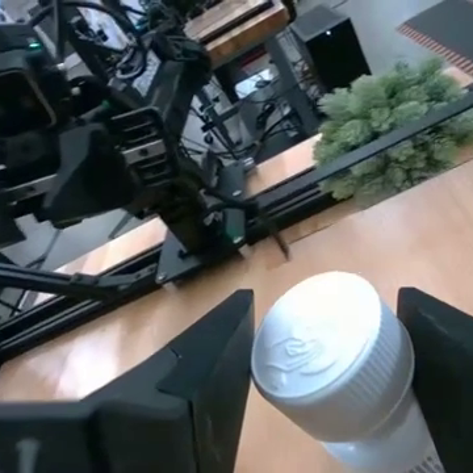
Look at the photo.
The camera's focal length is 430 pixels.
Compute the depth of the white cap at 331,350 in camera coordinates. It's 3 in away.
is the white cap at 331,350 over 3 in wide
(Y/N) N
